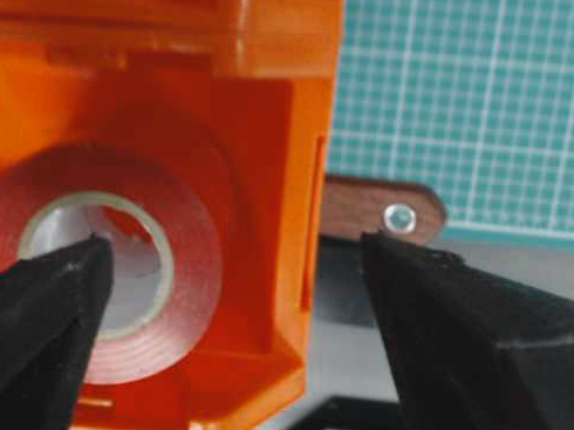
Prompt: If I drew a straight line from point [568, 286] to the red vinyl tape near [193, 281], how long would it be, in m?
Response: 0.370 meters

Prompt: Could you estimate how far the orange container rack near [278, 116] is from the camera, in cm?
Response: 22.5 centimeters

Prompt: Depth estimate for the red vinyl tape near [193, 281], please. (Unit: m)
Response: 0.183 meters

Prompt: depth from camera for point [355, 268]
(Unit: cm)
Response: 47.9 centimeters

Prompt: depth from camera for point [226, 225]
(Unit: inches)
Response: 9.4 inches

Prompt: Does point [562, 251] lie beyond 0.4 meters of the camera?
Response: yes

